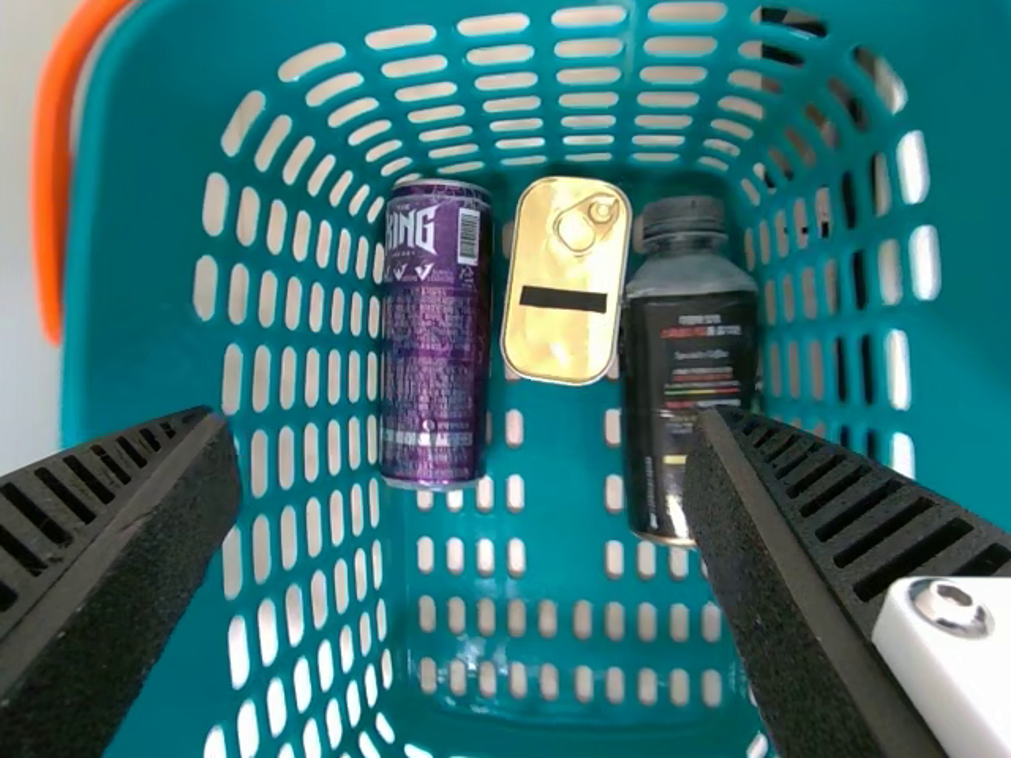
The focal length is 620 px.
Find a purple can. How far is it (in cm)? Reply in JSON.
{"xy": [436, 277], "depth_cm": 28.9}
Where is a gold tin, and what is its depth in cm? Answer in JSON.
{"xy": [574, 221], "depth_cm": 29.2}
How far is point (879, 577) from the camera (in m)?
0.074
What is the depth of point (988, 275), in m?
0.155
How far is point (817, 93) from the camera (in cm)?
21.5
